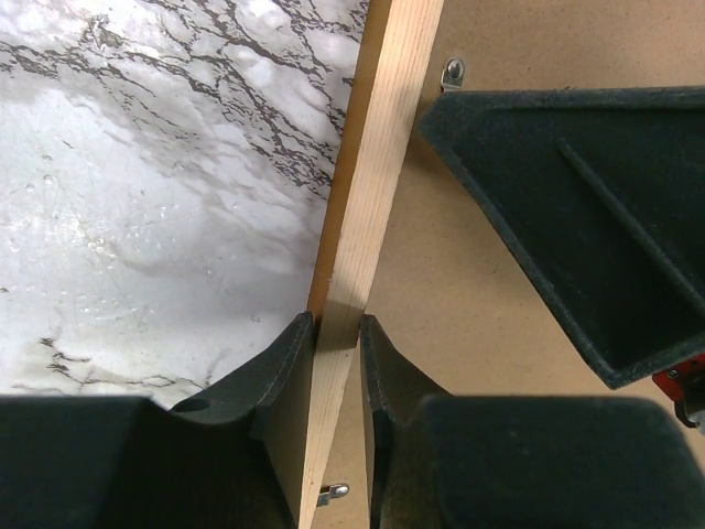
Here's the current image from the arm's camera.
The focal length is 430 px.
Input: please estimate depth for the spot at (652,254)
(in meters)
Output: Looks like 0.084 metres.
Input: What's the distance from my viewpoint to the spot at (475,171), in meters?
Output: That's 0.109 metres.
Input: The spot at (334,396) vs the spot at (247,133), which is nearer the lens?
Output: That would be the spot at (247,133).
